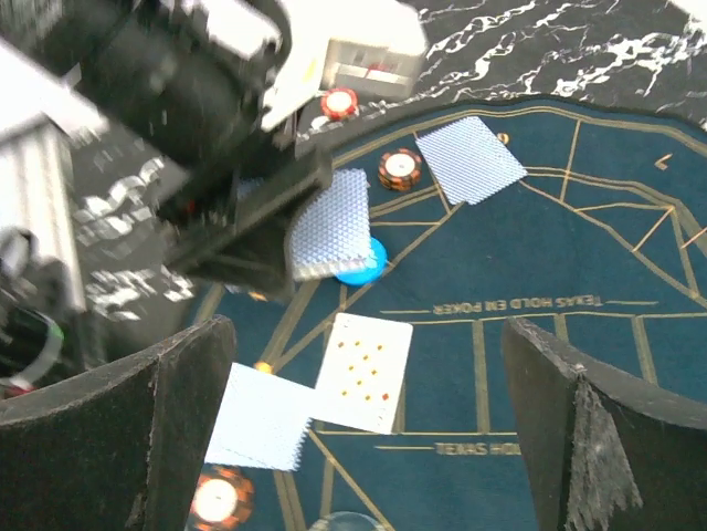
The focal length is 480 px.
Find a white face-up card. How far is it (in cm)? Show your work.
Pixel: (360, 376)
Edges: (349, 426), (374, 318)
Size in pixels = sqrt((374 - 349)^2 + (426 - 318)^2) = 111 px
Actual size: about 8.7 cm
Depth = focal length * actual size / size in pixels = 480 * 8.7 / 111 = 37.6 cm
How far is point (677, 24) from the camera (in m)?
0.524
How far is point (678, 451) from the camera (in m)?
0.061
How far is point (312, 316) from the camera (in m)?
0.409
